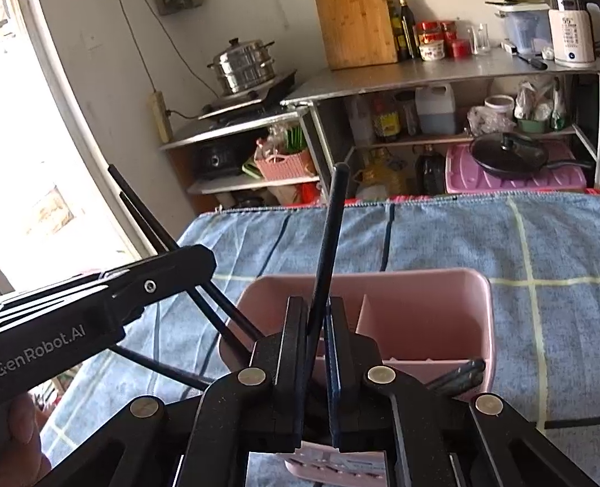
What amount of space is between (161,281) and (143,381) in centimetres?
29.8

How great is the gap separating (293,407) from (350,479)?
19.4 cm

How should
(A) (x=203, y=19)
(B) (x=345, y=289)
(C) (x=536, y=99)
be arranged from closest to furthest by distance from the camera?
(B) (x=345, y=289) < (C) (x=536, y=99) < (A) (x=203, y=19)

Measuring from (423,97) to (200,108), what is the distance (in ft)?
3.54

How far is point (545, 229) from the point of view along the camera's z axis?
0.34 meters

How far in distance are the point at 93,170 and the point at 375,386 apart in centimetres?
149.3

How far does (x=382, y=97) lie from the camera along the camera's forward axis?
131.6cm

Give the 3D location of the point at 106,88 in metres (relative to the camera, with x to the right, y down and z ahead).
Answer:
(-0.800, -0.618, 1.153)

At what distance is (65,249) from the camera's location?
9.443ft

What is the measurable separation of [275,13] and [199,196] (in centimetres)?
95.4

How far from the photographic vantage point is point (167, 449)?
6.6 cm

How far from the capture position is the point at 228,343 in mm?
199

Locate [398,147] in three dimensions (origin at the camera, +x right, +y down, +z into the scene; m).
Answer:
(0.436, -0.423, 1.461)

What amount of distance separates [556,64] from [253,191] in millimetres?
1390

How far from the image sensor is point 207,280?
15.9cm

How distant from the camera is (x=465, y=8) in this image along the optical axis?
3.385 ft

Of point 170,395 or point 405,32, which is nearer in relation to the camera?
point 170,395

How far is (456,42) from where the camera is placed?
1062 millimetres

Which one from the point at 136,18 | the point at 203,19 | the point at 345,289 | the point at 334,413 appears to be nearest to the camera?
the point at 334,413

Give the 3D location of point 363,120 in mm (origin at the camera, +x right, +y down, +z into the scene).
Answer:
(266, -518, 1389)

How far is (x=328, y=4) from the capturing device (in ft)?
3.93

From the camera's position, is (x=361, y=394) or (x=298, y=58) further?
(x=298, y=58)

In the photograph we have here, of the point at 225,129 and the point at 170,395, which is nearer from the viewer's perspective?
the point at 170,395
